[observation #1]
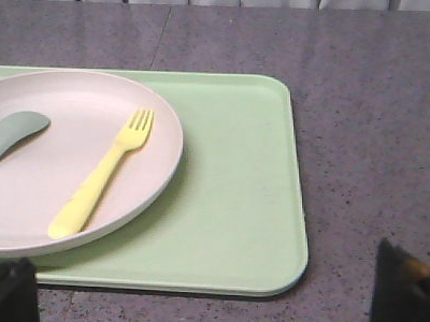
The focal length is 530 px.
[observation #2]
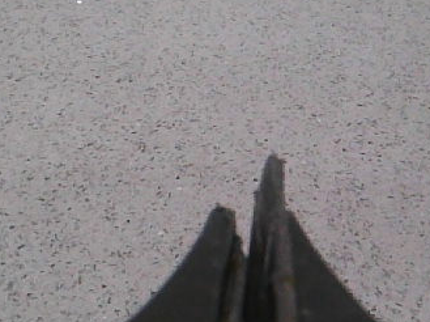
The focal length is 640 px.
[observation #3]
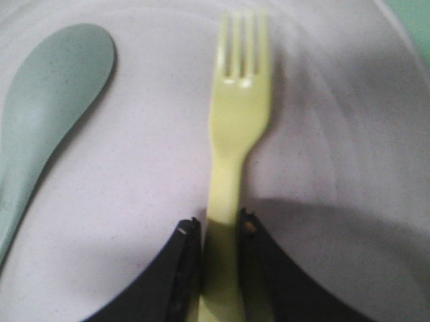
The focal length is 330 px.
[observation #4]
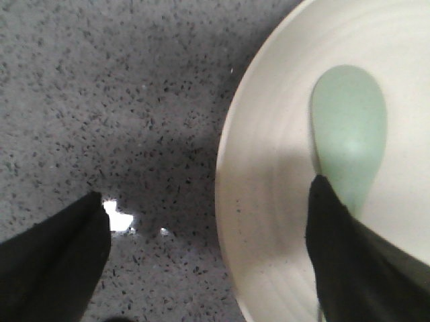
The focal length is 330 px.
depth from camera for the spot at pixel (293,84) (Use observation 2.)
0.401 m
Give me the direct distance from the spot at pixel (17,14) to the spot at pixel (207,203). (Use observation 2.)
0.217 m
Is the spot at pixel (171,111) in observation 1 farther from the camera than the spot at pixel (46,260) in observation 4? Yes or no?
Yes
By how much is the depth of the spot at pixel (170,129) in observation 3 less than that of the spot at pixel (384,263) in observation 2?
0.163 m
